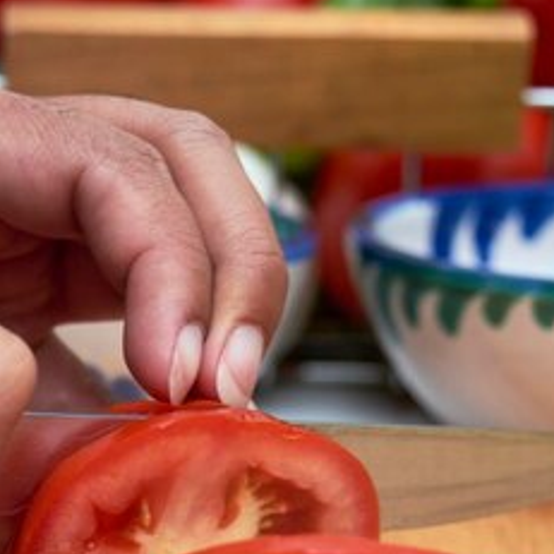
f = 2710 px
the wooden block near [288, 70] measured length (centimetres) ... 12.4
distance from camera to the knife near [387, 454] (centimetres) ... 48.7
